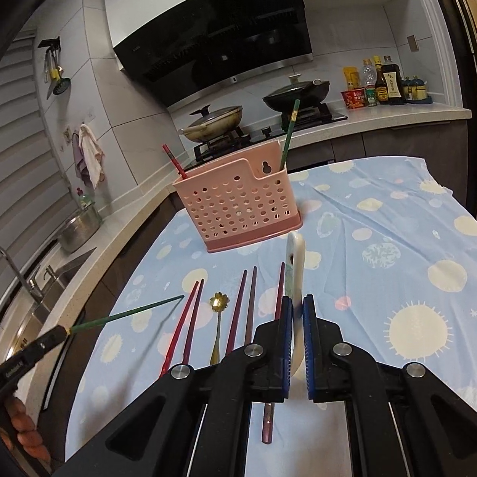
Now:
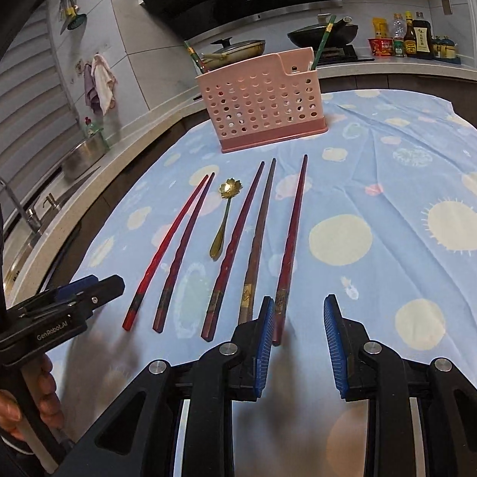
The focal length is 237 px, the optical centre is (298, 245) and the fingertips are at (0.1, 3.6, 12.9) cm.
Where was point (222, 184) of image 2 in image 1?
[212, 298]
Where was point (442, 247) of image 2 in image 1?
[399, 357]
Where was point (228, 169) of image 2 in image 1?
[215, 276]
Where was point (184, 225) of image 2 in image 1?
[184, 336]
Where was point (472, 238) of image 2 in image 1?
[430, 343]
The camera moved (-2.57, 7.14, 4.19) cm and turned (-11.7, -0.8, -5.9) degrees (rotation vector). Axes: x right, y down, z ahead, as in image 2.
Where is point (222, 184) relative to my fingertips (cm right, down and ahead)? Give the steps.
Match in image 1: (212, 298)
Lens distortion: too large to triangulate
Depth ≈ 27.3 cm
Right of the camera ≈ -9.2 cm
Down from the camera ≈ -7.5 cm
From the fingertips = (right, down, depth) - fingertips = (-9.2, -7.5, 27.3) - (0.1, 3.6, 12.9) = (-9.3, -11.1, 14.4) cm
Between the fingers? no
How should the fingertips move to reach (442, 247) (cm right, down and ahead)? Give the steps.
Match in image 1: (399, 357)
Lens distortion: too large to triangulate
Depth ≈ 16.1 cm
Right of the camera ≈ 11.3 cm
Down from the camera ≈ 0.1 cm
From the fingertips = (right, down, depth) - fingertips = (11.3, 0.1, 16.1) - (0.1, 3.6, 12.9) = (11.2, -3.5, 3.2) cm
Between the fingers? no
